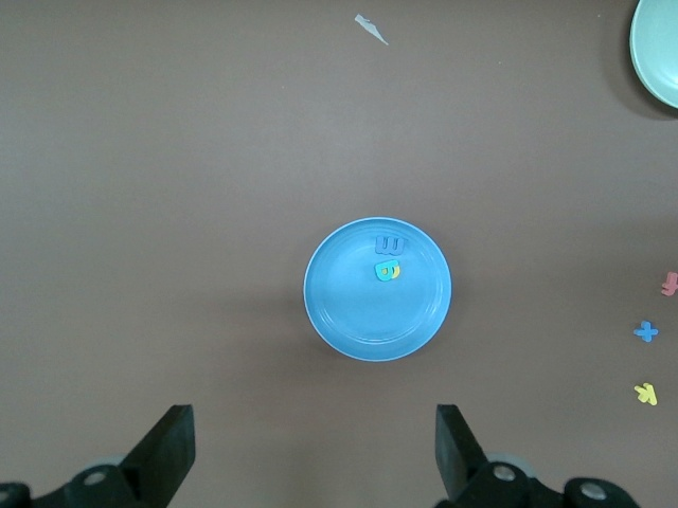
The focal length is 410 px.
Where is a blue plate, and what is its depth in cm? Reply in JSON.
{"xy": [377, 283], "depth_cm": 56.7}
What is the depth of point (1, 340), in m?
0.59
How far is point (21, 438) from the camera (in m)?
0.61
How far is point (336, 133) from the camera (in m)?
0.55
